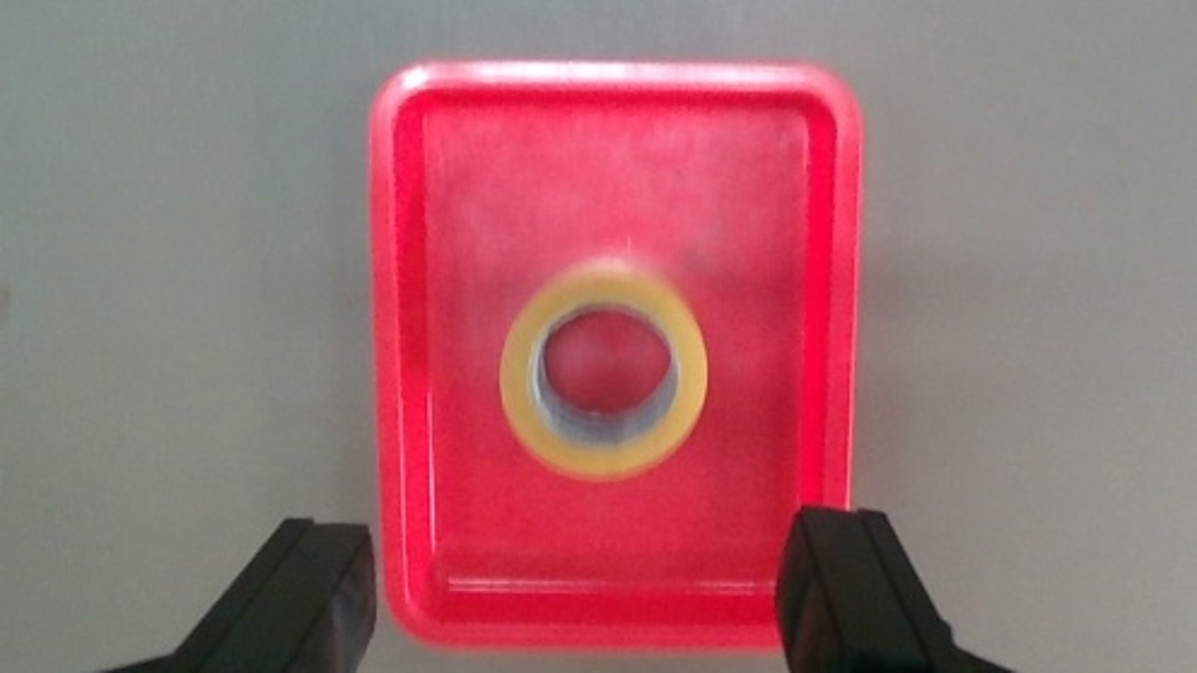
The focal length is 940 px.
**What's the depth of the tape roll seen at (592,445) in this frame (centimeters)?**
50.6cm

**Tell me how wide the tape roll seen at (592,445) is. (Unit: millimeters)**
109mm

